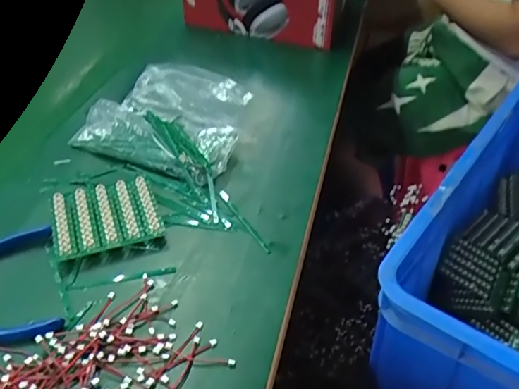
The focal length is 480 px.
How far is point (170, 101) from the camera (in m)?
0.504
